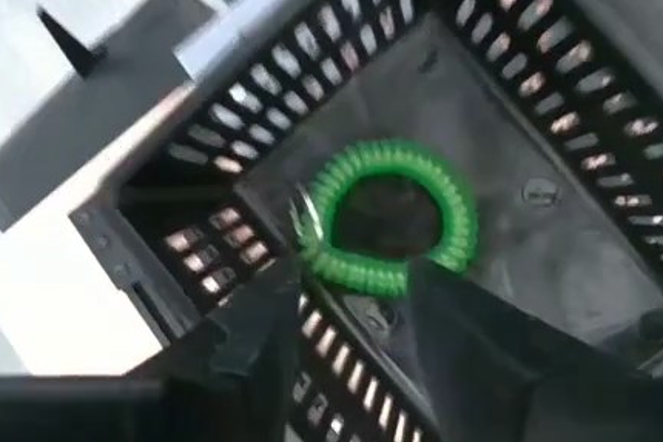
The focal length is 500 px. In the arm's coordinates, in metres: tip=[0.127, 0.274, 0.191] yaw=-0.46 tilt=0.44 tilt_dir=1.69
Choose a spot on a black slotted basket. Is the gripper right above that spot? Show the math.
Black slotted basket: pixel (438, 50)
Spot straight below the gripper: (380, 260)
Error right in the image ≈ 0.017 m
Error up in the image ≈ 0.064 m
Image right, in the arm's axes = (cos(yaw), sin(yaw)) = (cos(-0.46), sin(-0.46)) = (0.896, -0.444)
Image up, in the arm's axes = (-sin(yaw), cos(yaw)) = (0.444, 0.896)
Move = error right × image right + error up × image up = 0.017 × (0.896, -0.444) + 0.064 × (0.444, 0.896) = (0.044, 0.050) m
Target = tip + move = (0.127, 0.274) + (0.044, 0.050) = (0.171, 0.324) m
Length of the move = √(0.044² + 0.050²) = 0.067 m
Lined up (within 0.02 m)? 0.067 ≥ 0.02, so no
